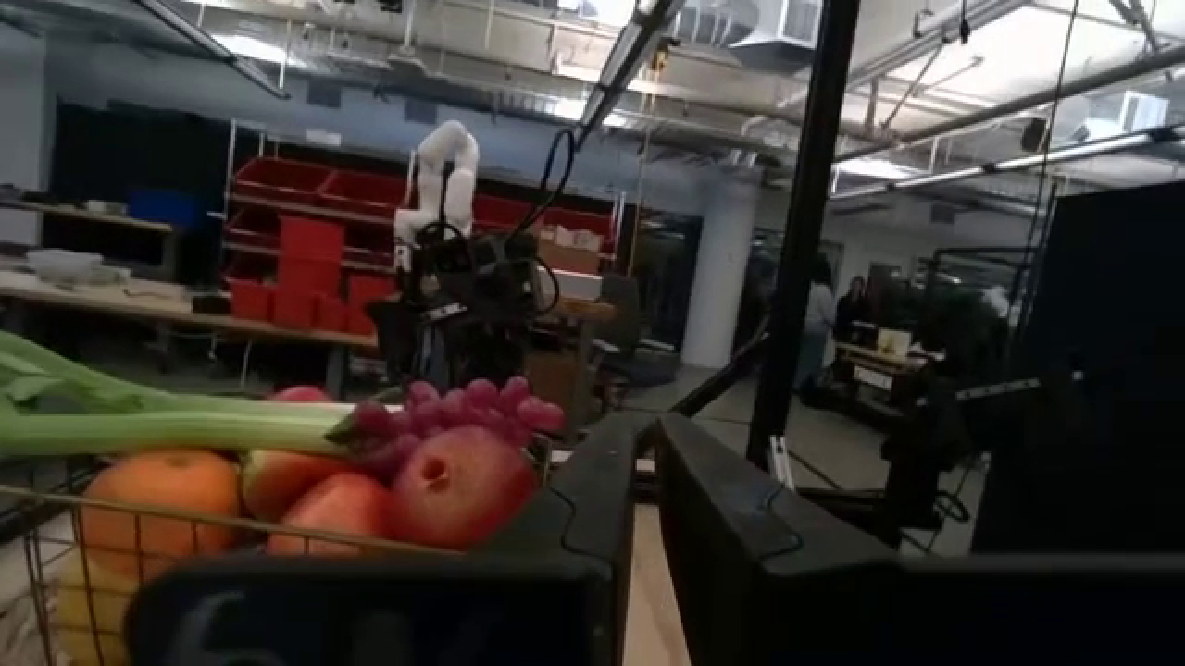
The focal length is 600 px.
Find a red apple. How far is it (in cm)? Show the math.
Location: (463, 487)
Edge pixels: (406, 540), (504, 442)
Size in the image = √((504 − 406)² + (540 − 442)²) = 139 px
Real size ≈ 6.8 cm
Distance = focal length × real size / size in the image = 600 × 6.8 / 139 = 29.4 cm
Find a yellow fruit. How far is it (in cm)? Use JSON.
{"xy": [97, 592], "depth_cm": 31.7}
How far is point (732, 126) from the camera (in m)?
4.915
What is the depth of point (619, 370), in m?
3.746
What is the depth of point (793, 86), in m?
4.537
